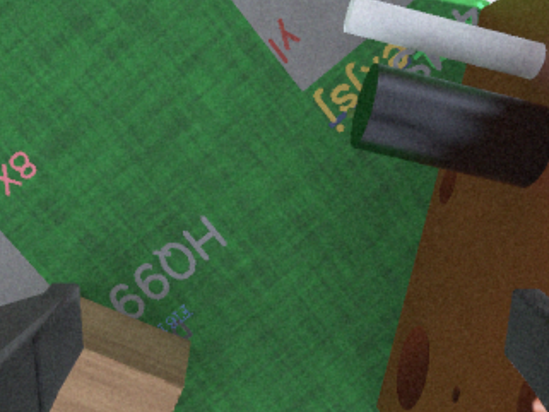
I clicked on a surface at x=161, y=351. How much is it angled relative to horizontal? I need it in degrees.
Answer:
90
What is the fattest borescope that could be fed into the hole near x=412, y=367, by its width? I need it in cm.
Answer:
3.7
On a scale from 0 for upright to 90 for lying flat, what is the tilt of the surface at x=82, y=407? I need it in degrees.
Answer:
90
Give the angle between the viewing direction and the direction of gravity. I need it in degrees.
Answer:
7
